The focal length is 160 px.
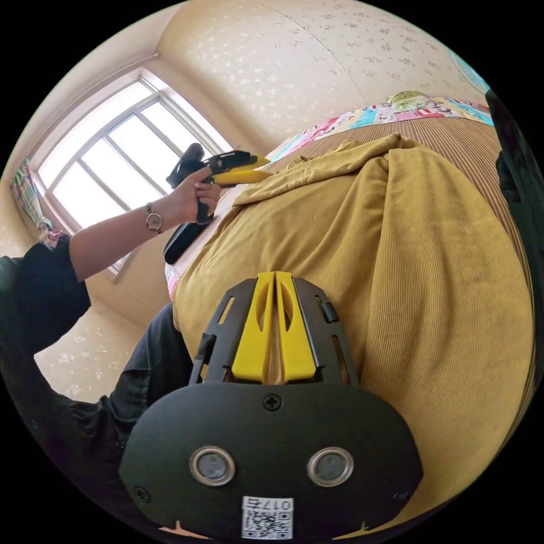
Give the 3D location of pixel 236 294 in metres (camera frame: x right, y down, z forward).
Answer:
(-0.022, 0.014, 0.097)

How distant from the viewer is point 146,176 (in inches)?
49.20

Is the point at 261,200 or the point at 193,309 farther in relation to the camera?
the point at 261,200

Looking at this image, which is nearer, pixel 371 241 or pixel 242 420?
pixel 242 420

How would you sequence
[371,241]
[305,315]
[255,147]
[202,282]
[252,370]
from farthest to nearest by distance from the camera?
1. [255,147]
2. [202,282]
3. [371,241]
4. [305,315]
5. [252,370]

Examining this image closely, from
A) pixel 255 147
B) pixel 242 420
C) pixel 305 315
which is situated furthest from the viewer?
pixel 255 147

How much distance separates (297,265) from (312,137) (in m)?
1.135

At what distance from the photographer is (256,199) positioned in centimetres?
41.9

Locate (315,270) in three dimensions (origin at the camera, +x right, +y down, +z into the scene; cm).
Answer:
(4.6, -0.2, 16.8)

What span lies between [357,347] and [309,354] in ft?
0.173

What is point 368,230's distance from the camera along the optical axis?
0.148 metres

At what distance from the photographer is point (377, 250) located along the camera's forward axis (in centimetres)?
13.1

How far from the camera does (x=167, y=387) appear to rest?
272 millimetres

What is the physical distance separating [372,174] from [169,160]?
6.849 feet

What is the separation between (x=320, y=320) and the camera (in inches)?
3.15

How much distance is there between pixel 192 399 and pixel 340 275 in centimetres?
13.9

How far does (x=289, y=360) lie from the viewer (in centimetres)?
6.3

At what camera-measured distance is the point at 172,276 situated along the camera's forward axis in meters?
0.615

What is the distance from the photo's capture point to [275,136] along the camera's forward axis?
1.503m

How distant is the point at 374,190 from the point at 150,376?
568mm

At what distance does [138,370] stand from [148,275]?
4.479 ft

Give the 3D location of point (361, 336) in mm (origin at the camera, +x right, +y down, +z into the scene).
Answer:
(62, 44, 96)

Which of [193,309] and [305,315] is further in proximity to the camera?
[193,309]
